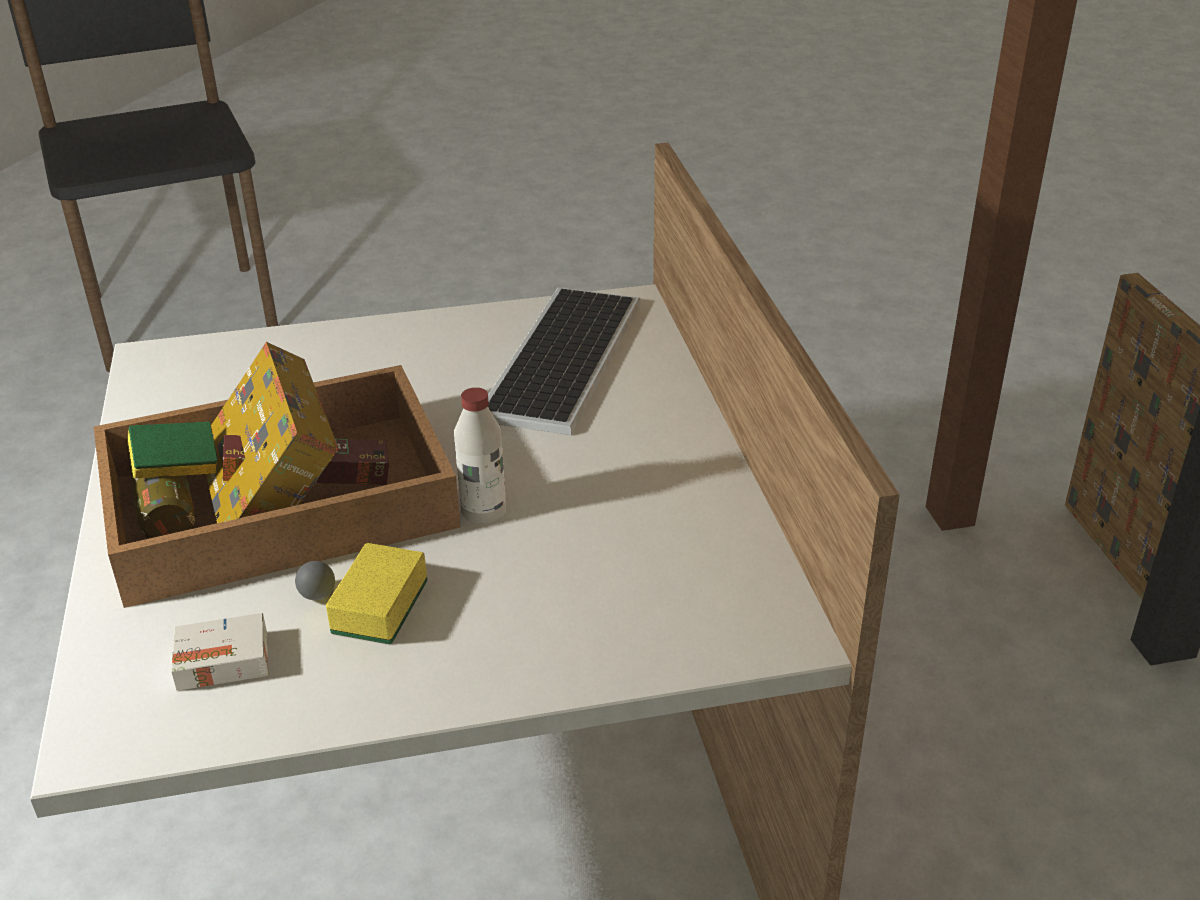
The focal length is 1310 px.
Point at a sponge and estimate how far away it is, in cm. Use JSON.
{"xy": [172, 449], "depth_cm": 151.3}
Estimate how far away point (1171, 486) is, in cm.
223.0
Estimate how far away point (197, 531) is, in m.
1.411
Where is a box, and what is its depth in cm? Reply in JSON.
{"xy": [271, 437], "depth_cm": 145.8}
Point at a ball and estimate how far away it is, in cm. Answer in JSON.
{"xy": [315, 580], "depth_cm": 140.4}
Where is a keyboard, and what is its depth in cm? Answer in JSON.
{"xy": [561, 360], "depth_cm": 180.3}
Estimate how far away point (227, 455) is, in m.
1.489
